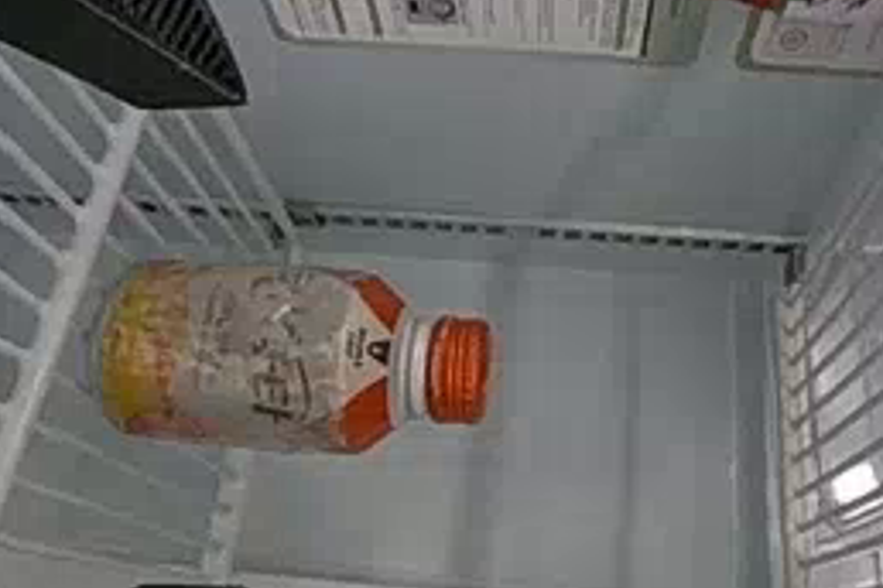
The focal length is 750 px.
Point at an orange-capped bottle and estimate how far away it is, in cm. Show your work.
Position in the image: (285, 357)
Endpoints: (97, 352), (487, 365)
Apparent size = sqrt((487 - 97)^2 + (365 - 352)^2) = 390 px
Physical size ≈ 12.6 cm
Depth = focal length * physical size / apparent size = 750 * 12.6 / 390 = 24.2 cm
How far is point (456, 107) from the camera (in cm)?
32.2
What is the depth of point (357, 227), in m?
0.415
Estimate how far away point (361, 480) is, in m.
0.392
